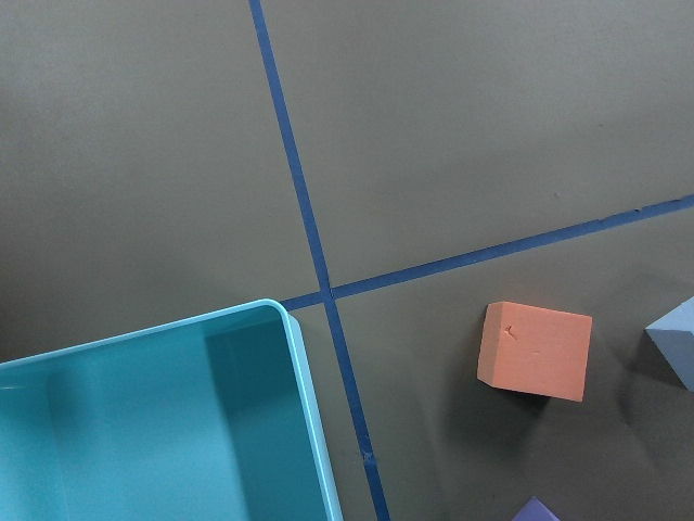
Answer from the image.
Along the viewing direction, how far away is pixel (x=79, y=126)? 45.1 cm.
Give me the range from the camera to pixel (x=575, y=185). 42.4 cm.
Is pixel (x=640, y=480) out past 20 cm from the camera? Yes.
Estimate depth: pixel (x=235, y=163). 44.0 cm.
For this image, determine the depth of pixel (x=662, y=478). 39.7 cm.
